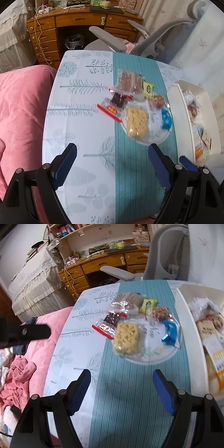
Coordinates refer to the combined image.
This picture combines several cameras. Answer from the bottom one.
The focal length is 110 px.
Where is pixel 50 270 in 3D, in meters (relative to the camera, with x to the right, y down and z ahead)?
(-0.846, -0.887, 1.052)

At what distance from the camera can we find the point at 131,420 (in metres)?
0.172

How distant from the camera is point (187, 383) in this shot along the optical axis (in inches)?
7.01

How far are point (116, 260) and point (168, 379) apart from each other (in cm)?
114.8

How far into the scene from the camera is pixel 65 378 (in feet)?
0.908

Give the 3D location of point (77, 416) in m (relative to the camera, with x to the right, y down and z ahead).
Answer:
(-0.097, 0.204, 0.204)

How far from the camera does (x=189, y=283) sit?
37.5 centimetres

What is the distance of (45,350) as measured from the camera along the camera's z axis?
58.3cm

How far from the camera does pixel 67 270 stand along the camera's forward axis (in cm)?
103.5

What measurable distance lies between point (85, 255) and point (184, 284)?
147.3 centimetres

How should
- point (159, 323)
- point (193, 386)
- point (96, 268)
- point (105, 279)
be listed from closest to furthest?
point (193, 386) < point (159, 323) < point (96, 268) < point (105, 279)

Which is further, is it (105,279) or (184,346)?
(105,279)

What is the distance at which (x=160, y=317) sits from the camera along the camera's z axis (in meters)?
0.277

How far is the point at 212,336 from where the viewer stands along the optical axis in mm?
161

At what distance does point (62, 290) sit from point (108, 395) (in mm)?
1512

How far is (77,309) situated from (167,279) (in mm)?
544

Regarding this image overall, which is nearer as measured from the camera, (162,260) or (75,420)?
(75,420)
